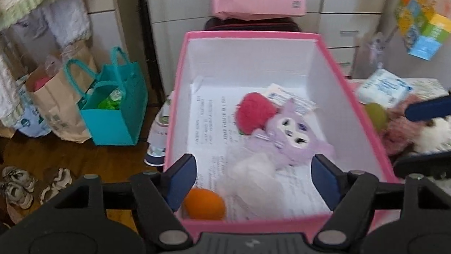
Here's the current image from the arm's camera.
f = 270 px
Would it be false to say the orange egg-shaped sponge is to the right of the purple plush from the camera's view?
yes
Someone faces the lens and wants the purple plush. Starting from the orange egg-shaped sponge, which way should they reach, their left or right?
left
